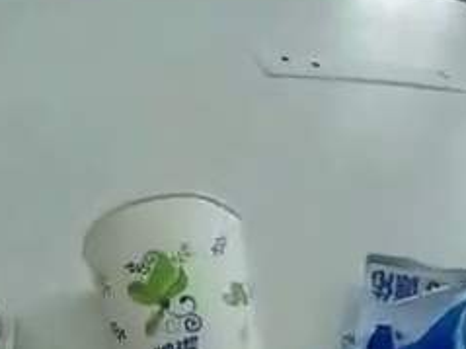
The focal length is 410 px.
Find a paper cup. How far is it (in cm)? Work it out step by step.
Position in the image: (168, 260)
Endpoints: (106, 318), (250, 294)
Size in the image = √((250 - 106)² + (318 - 294)²) = 146 px
True size ≈ 5.7 cm
Distance = focal length × true size / size in the image = 410 × 5.7 / 146 = 16.0 cm
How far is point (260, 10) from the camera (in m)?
0.54
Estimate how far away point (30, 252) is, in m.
0.22
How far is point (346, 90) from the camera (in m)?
0.40
